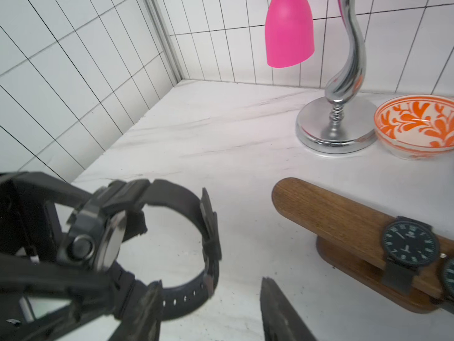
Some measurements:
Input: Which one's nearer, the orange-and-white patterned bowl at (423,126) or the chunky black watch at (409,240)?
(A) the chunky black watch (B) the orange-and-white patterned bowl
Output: A
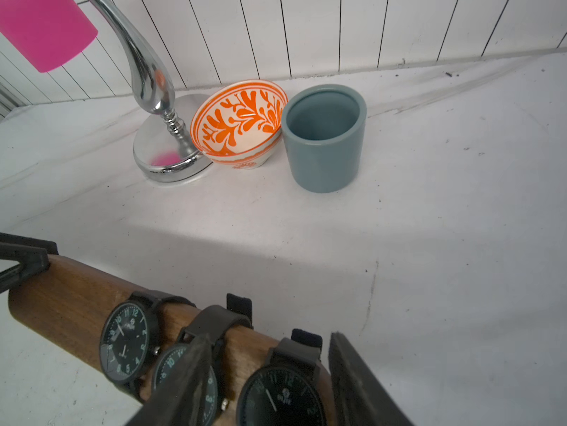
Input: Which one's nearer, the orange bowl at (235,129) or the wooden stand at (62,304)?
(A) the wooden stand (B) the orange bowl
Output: A
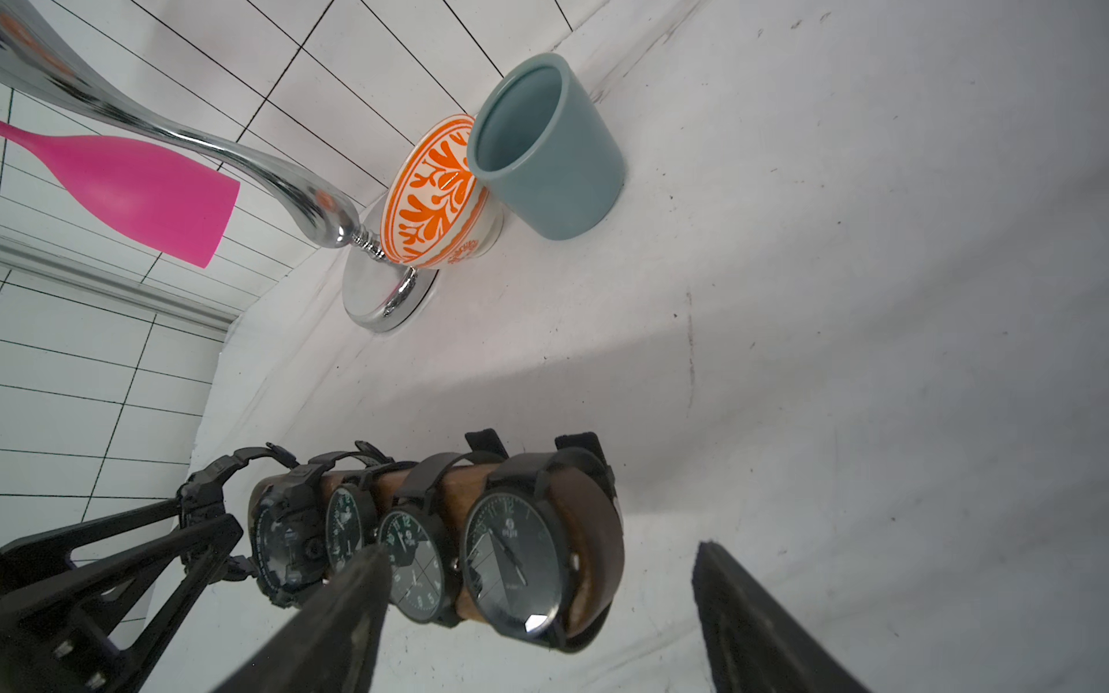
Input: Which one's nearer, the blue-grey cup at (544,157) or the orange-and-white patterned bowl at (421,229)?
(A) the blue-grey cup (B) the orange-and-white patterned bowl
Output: A
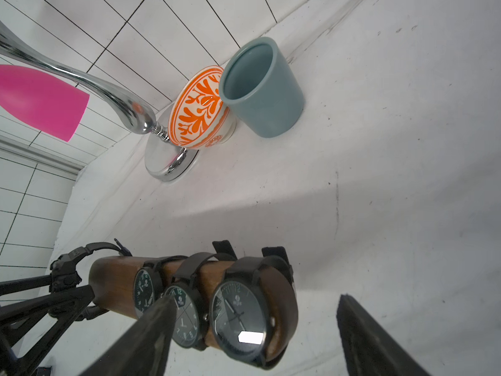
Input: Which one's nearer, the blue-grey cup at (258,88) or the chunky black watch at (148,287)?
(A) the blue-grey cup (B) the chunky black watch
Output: B
